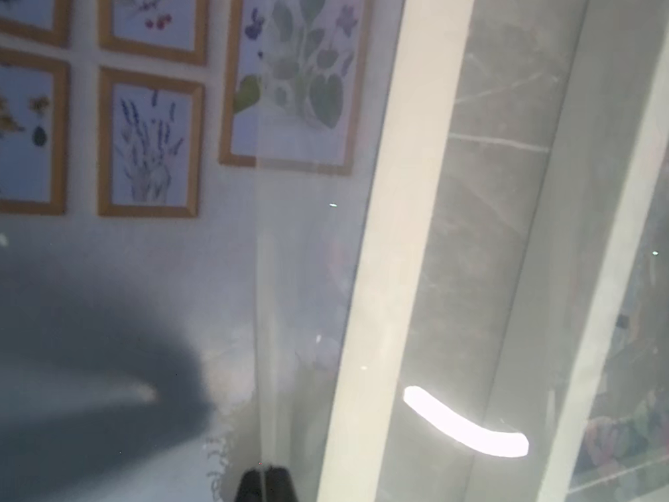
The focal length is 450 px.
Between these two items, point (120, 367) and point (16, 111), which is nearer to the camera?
point (16, 111)

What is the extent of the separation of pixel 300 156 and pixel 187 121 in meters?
0.028

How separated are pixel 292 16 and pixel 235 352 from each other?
73mm

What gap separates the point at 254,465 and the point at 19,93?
9.8cm

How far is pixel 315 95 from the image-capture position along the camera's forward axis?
10.2 cm

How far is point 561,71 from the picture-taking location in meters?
0.148

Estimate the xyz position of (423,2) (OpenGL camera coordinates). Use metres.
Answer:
(0.021, 0.057, -0.111)

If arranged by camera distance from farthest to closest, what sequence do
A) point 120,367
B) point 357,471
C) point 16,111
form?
point 357,471 → point 120,367 → point 16,111

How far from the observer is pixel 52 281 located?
3.08 inches

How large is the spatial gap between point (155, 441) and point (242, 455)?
2.5 cm

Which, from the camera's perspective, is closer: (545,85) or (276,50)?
(276,50)

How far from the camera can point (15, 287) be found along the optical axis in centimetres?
7.5

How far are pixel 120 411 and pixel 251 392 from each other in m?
0.032

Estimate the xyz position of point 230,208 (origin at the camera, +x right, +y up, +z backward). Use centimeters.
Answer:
(-2.4, 0.9, -9.7)

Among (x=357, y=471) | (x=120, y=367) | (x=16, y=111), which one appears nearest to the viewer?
(x=16, y=111)

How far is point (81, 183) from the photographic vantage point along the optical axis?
0.255ft

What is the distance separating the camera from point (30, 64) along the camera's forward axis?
6.9 centimetres

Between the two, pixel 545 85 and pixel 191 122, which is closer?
pixel 191 122

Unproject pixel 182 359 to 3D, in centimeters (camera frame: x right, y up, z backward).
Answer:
(-3.5, -2.3, -9.8)

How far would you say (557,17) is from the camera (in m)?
0.141

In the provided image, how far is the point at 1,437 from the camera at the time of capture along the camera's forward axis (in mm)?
78

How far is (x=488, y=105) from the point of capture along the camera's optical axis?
5.26 inches

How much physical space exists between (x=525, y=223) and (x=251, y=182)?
98mm
